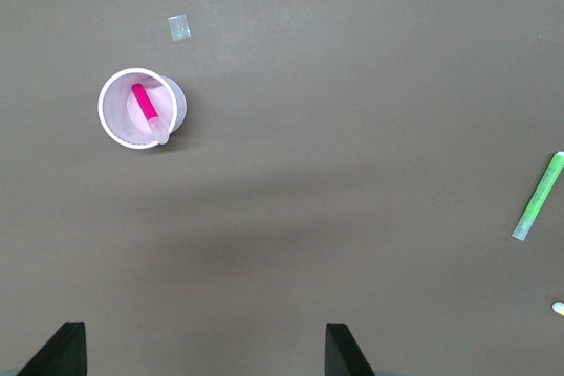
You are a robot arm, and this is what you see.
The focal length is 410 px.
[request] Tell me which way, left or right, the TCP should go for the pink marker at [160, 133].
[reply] left
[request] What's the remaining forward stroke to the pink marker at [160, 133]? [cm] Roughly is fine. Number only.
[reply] 29
